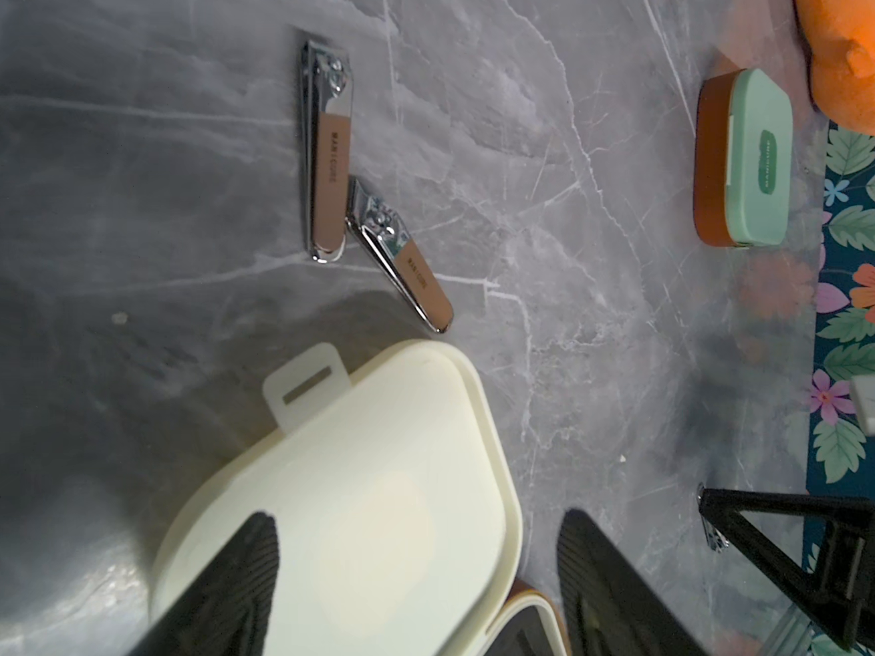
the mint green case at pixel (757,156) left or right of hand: right
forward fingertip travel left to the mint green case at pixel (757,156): 9.6 in
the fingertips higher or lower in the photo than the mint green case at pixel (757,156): lower
